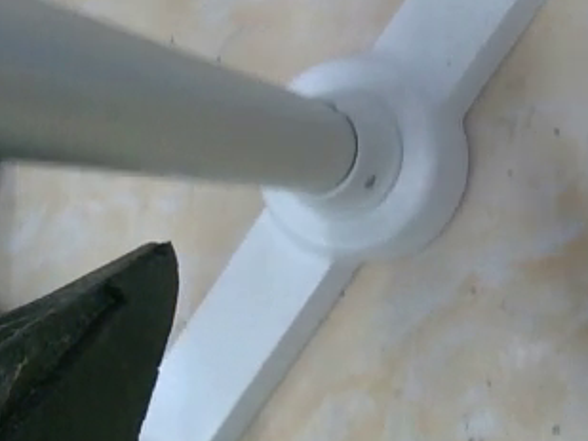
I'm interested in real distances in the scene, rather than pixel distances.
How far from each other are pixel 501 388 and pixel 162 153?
5.20 inches

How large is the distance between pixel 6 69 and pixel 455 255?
0.502 ft

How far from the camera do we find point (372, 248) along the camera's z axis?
0.207m

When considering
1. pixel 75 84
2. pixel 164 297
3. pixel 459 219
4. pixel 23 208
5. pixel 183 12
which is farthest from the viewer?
pixel 23 208

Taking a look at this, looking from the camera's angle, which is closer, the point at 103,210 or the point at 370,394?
the point at 370,394

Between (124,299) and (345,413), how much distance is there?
11.9 cm

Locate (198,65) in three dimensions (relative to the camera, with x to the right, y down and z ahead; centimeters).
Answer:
(-1.6, -2.7, 13.1)

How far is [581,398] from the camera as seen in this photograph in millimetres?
200

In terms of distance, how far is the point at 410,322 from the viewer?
0.225m

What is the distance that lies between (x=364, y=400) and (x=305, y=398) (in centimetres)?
2.0

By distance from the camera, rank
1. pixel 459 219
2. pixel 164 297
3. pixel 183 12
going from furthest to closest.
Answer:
pixel 183 12, pixel 459 219, pixel 164 297

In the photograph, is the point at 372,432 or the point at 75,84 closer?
the point at 75,84

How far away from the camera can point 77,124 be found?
0.106 metres

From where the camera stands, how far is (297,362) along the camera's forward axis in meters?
0.242

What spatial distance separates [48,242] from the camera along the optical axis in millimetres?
290

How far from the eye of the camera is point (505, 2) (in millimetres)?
196

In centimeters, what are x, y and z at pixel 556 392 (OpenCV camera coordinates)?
(7.3, 4.9, 20.4)

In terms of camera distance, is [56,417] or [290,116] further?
[290,116]

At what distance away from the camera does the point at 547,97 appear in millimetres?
207

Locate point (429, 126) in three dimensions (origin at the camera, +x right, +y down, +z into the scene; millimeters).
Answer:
(37, -25, 198)

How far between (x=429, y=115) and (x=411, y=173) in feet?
0.055

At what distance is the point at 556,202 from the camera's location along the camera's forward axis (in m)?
0.205

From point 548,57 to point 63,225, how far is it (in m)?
0.182
